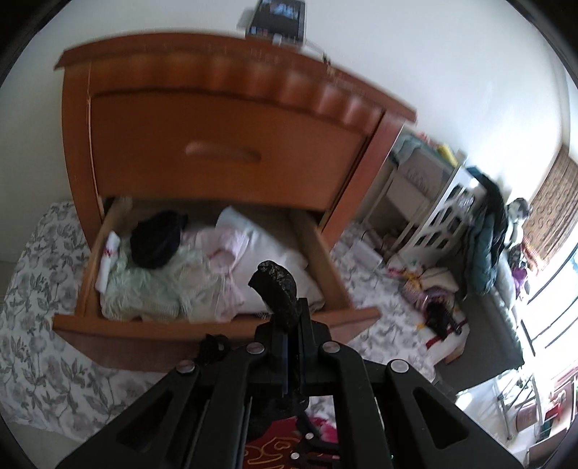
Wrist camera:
The actual distance between pixel column 309, row 250 and the folded clothes located at column 188, row 278 is close to twenty-two centimetres.
From the lens, pixel column 273, row 294 is about ten centimetres away.
The camera is separated from the folded clothes located at column 188, row 278 by twenty-six centimetres.
As the crow flies, pixel column 119, row 189 to pixel column 339, row 139 is thirty-two centimetres.
